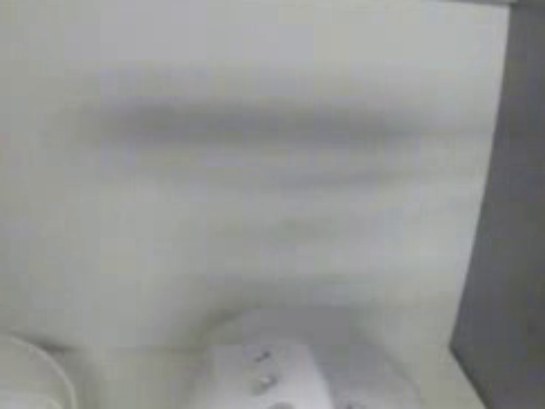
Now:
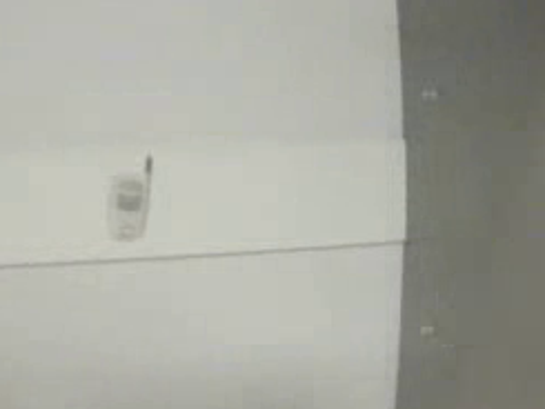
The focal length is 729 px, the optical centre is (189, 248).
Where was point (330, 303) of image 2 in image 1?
[361, 100]
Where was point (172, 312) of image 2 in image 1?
[56, 96]
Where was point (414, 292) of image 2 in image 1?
[525, 91]
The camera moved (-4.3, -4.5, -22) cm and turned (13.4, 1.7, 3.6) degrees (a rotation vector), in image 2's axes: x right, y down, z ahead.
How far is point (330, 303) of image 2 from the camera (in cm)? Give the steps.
Same point in image 1: (361, 100)
Lens distortion: too large to triangulate
Depth: about 46.8 cm
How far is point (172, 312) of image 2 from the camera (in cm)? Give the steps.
Same point in image 1: (56, 96)
Lens distortion: too large to triangulate
Depth: about 46.1 cm
